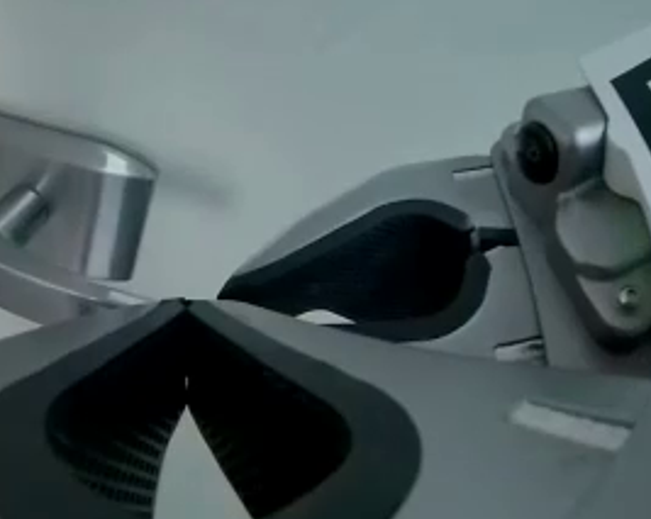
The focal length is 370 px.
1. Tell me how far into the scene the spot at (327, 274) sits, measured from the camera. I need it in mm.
It's roughly 137 mm from the lens.
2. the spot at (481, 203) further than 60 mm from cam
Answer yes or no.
Yes.
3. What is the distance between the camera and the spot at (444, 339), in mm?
Approximately 117 mm.
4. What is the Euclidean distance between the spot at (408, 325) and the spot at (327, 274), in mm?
The distance is about 32 mm.
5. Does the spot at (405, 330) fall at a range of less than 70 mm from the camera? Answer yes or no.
No.
